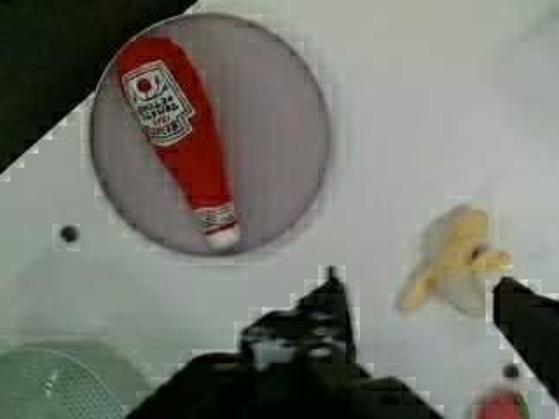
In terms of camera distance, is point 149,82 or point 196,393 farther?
point 149,82

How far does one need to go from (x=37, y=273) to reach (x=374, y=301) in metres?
0.348

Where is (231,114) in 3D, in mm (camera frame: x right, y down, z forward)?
(-48, -96, 549)

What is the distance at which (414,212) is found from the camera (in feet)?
1.839

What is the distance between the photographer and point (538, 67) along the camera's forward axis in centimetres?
55.8

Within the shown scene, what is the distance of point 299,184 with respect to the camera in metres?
0.555

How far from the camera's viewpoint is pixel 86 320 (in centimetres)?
57.3

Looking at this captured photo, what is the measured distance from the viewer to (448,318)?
56.1 cm

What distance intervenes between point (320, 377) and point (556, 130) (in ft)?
1.815

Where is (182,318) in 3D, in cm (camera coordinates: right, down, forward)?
(-10.0, 11.3, 57.0)

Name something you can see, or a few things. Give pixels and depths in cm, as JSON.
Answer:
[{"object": "banana", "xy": [455, 262], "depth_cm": 55.2}]

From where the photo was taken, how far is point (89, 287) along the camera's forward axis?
57.4cm

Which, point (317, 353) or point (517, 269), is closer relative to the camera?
point (317, 353)

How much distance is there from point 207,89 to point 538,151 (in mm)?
353

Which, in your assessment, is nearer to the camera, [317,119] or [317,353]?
[317,353]

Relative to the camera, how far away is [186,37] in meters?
0.546

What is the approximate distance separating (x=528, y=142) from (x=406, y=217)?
0.505ft

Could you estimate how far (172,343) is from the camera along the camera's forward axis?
1.868 feet
